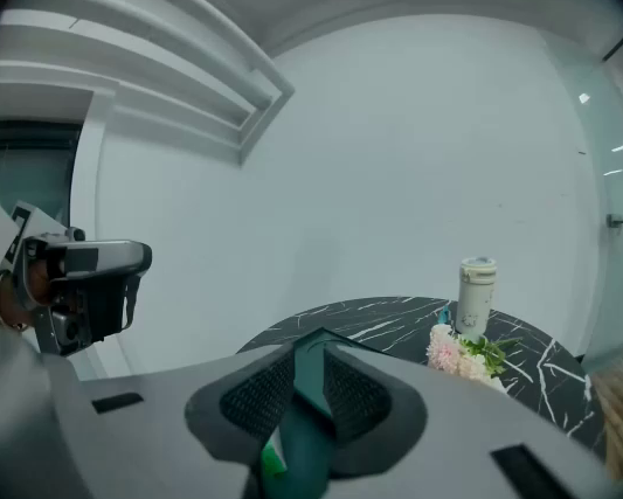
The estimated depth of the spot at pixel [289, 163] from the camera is 1040 millimetres.
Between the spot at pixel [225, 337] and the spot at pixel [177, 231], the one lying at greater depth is the spot at pixel [225, 337].
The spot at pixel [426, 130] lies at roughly 694 millimetres from the camera.
